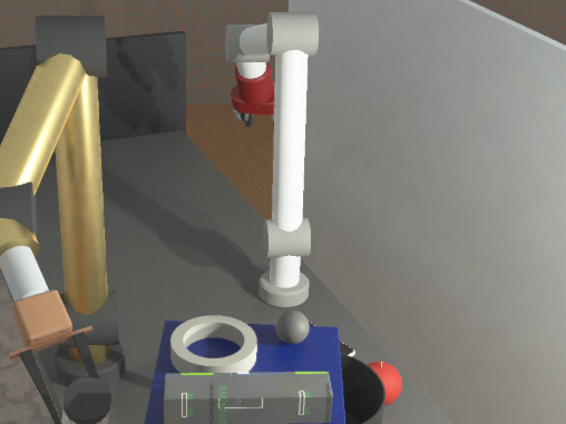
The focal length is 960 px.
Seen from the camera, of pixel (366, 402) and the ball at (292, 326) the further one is pixel (366, 402).
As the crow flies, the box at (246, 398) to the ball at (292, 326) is 0.16 metres.
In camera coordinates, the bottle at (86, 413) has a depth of 1.12 metres.
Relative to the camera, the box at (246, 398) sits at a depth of 1.07 metres.
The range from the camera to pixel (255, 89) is 1.95 metres.
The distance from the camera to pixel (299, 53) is 1.69 metres.
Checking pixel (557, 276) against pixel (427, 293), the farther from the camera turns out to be pixel (427, 293).
